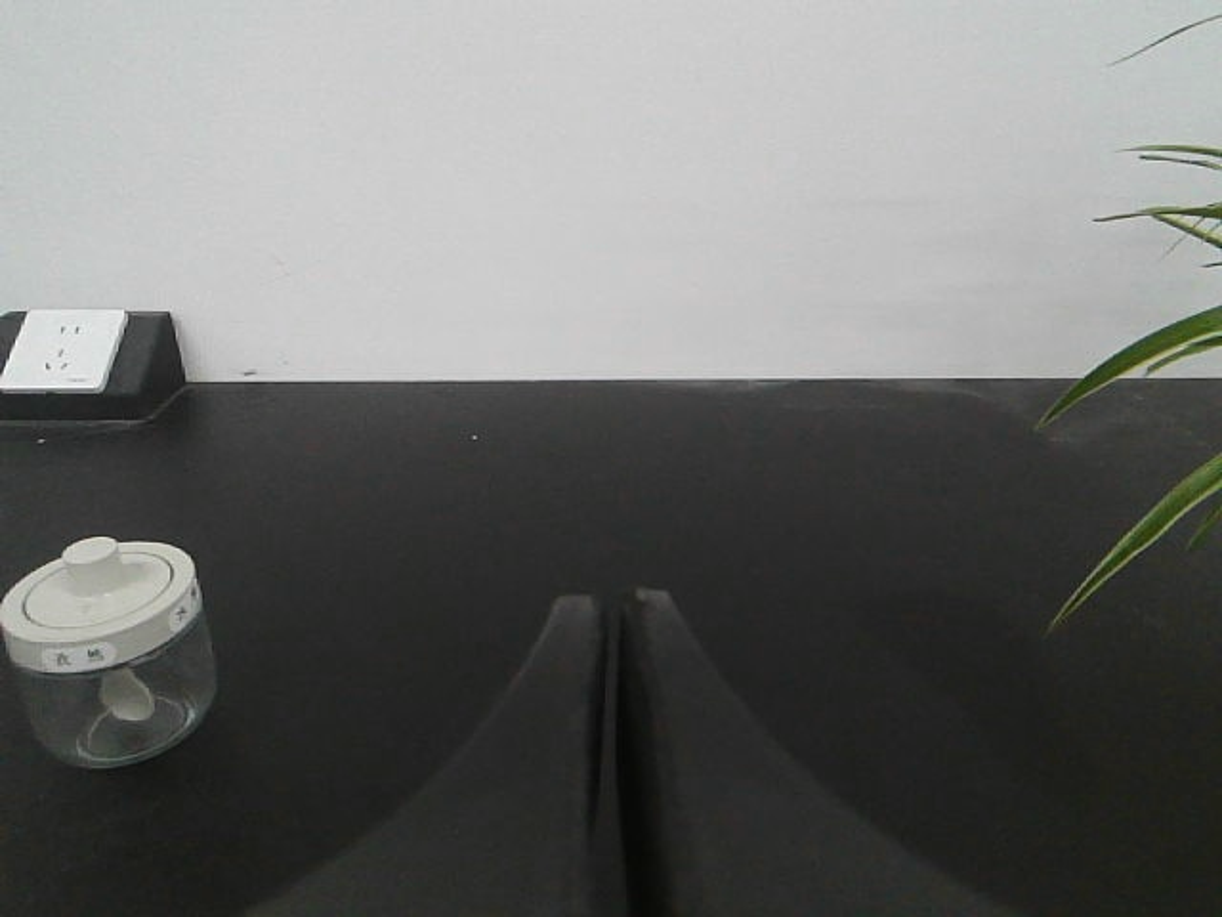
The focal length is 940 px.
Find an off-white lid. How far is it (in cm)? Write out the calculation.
Pixel: (100, 606)
Edges: (83, 541), (114, 665)
Size in the image = sqrt((114 - 83)**2 + (665 - 541)**2) = 128 px
True size ~ 6.0 cm
Distance = focal length * true size / size in the image = 940 * 6.0 / 128 = 44.1 cm
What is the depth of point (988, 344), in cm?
89.6
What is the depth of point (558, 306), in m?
0.864
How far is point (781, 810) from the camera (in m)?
0.073
